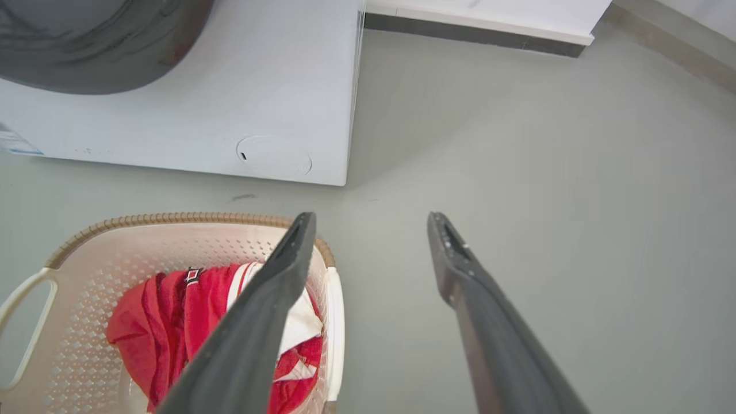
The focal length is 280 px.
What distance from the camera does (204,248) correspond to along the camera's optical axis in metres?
0.355

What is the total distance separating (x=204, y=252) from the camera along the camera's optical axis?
362mm

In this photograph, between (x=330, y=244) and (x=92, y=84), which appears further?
(x=330, y=244)

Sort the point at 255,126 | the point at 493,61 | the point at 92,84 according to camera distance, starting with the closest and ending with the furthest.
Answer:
1. the point at 92,84
2. the point at 255,126
3. the point at 493,61

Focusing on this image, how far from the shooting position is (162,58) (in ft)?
0.800

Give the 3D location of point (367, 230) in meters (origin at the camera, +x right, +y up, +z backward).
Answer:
(0.003, -0.045, -0.497)

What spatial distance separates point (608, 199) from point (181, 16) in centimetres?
75.7

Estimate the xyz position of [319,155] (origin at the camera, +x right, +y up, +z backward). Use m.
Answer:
(-0.069, 0.075, -0.436)

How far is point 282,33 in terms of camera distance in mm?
273

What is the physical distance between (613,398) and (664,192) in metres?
0.487

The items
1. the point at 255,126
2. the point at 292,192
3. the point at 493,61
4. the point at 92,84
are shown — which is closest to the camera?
the point at 92,84

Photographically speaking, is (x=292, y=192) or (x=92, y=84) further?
(x=292, y=192)

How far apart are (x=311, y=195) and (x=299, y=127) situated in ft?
0.540

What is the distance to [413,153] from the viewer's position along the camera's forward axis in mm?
601

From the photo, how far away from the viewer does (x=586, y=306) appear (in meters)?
0.453

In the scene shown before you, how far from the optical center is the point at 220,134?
40.5 cm

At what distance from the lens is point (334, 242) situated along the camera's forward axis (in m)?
0.479

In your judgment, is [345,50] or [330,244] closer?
[345,50]

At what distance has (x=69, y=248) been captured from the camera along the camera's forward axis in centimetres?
29.7

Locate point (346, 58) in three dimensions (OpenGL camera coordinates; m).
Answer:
(-0.020, 0.151, -0.294)

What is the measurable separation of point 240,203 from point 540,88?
80.4 centimetres

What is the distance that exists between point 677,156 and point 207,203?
1069 mm

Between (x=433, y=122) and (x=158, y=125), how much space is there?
1.713 feet
